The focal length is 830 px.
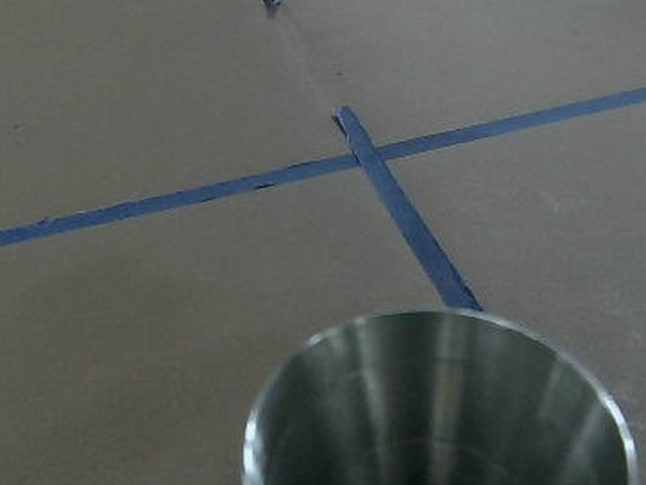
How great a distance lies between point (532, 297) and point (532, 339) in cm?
13.5

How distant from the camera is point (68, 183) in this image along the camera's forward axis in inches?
13.89

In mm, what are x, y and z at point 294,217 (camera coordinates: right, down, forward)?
(-11, -10, 327)

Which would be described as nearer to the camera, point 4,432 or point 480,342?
point 480,342

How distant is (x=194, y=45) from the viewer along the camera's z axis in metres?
0.441

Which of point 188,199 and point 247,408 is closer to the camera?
point 247,408

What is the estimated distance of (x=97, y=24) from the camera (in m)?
0.465

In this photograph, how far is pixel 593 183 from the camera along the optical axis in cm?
33.4

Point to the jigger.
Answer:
(439, 459)

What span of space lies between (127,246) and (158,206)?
0.025m

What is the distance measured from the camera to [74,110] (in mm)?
397

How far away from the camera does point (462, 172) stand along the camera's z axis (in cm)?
34.3

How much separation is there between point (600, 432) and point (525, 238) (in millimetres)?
169

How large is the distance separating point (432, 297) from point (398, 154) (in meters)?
0.088

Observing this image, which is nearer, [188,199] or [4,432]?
[4,432]

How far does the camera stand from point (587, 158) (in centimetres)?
34.6

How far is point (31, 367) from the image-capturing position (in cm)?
27.4

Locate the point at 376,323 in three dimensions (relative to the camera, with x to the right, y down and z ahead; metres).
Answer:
(0.011, 0.016, 0.163)
